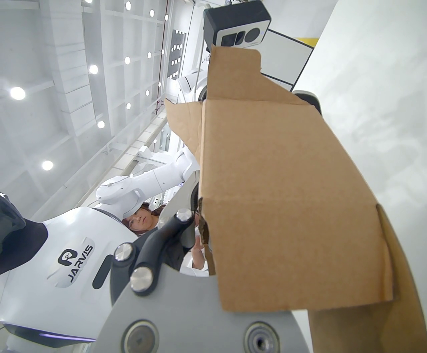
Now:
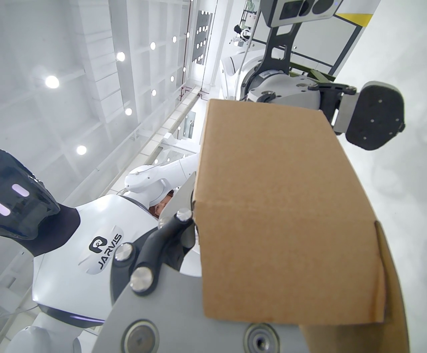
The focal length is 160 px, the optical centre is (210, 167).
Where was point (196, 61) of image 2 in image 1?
[171, 77]
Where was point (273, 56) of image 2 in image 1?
moved
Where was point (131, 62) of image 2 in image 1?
[104, 74]
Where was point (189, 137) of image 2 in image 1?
[166, 150]
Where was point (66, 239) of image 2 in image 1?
[33, 253]
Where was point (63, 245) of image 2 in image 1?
[30, 261]
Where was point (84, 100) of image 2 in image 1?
[52, 112]
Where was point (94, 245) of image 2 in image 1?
[64, 258]
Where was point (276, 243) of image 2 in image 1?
moved
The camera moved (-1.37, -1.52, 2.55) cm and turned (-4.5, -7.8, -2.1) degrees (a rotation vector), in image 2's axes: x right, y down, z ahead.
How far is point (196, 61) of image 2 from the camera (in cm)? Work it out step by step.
Match in image 1: (171, 77)
Lens distortion: small
Corrected for the turn = (171, 77) rotated by (4.5, 7.8, 2.1) degrees = (196, 61)
Parallax in x = 196 - 196 = 0 px, too small to triangulate
Depth by eye ≈ 641.8 cm
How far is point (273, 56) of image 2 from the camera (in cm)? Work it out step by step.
Match in image 1: it moved, so can't triangulate
Depth by eye ≈ 20.2 cm
